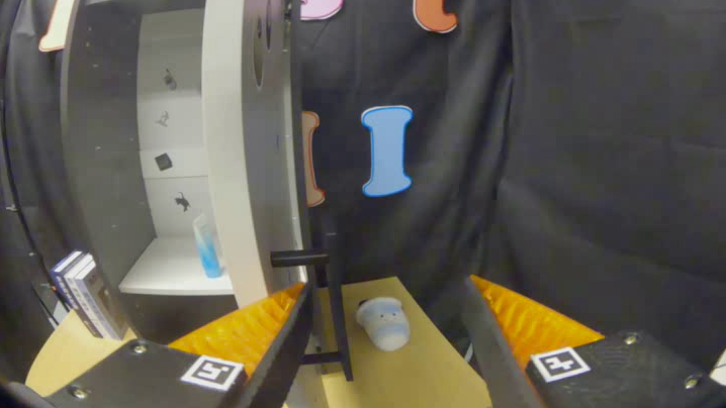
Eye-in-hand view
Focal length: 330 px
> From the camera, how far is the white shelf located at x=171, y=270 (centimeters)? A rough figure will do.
55 cm.
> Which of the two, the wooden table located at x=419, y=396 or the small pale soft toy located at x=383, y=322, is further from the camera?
The small pale soft toy.
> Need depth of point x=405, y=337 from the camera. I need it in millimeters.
757 mm.
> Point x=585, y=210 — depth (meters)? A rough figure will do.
0.69 m.
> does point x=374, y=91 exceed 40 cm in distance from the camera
Yes.
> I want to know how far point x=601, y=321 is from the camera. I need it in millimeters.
640 mm.
